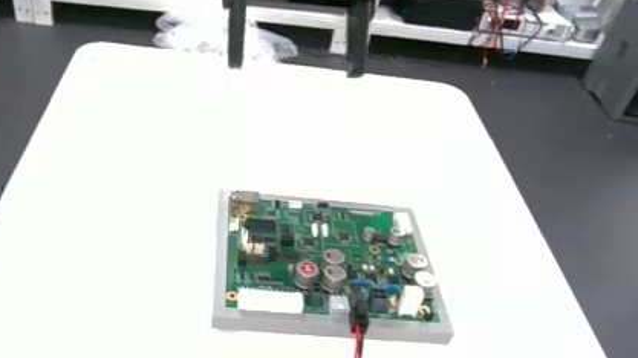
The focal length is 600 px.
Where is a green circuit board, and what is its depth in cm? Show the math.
Location: (271, 245)
Edges: (226, 249), (429, 265)
Size in pixels = sqrt((429 - 226)^2 + (265 - 249)^2) = 204 px
Real size ≈ 18.2 cm
Depth = focal length * real size / size in pixels = 600 * 18.2 / 204 = 53.5 cm
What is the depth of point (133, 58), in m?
1.12
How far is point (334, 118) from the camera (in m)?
1.05
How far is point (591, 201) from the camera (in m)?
2.23
